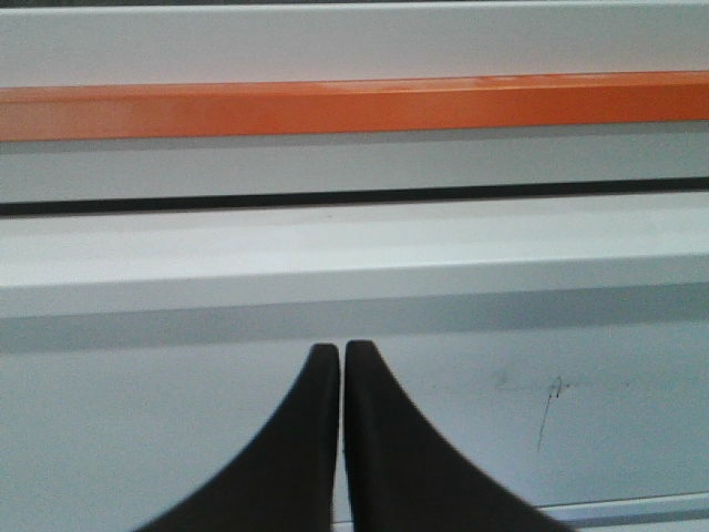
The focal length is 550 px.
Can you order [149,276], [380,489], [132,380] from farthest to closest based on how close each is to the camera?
[132,380], [149,276], [380,489]

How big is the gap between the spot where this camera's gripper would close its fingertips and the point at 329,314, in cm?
17.3

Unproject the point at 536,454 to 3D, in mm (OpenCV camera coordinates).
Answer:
(128, 140, 361)

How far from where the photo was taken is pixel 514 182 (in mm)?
322

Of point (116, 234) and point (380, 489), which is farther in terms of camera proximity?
point (116, 234)

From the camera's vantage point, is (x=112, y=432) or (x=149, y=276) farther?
(x=112, y=432)

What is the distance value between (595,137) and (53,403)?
34.1 cm

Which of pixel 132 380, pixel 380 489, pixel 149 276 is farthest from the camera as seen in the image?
pixel 132 380

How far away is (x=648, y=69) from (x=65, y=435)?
0.39m

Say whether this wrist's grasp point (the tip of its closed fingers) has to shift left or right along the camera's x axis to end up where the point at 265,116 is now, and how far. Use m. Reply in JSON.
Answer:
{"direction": "left", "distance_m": 0.038}

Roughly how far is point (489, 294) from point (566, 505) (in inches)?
7.56

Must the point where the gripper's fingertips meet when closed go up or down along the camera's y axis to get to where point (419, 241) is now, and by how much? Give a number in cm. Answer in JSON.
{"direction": "up", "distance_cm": 3.1}

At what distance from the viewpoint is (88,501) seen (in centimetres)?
35.6

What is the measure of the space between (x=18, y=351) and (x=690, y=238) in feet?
1.20

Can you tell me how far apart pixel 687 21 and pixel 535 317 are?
0.18 m

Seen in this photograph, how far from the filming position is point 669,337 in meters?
0.33

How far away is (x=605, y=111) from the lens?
288mm

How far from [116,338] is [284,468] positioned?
0.25 m

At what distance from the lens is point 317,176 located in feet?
1.01

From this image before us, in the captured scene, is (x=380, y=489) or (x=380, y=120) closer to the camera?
(x=380, y=489)

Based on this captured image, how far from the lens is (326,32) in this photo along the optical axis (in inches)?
10.90

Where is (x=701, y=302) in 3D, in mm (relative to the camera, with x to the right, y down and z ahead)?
(207, 35, 316)

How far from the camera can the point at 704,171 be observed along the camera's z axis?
0.33 meters

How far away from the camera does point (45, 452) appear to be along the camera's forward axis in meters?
0.33

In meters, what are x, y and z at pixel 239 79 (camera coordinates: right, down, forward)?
(-0.053, -0.084, 0.284)

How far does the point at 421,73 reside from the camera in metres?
0.29

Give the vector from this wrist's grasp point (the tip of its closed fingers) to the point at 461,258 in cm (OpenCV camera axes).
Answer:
(6.1, -2.1, 15.9)
